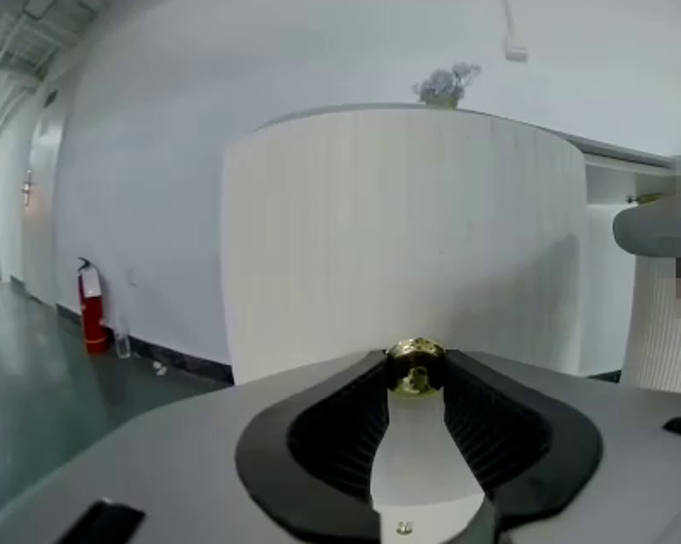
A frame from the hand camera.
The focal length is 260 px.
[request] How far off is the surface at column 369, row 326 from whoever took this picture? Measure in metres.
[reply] 0.115 m from the camera.
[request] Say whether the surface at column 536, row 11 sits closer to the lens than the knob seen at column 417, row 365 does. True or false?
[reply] False
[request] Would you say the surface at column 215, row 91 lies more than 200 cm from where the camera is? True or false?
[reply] False
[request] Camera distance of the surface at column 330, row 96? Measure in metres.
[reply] Roughly 0.819 m from the viewpoint.
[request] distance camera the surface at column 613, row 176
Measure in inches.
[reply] Its depth is about 8.7 in.
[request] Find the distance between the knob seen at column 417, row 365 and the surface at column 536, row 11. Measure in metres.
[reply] Around 1.344 m.
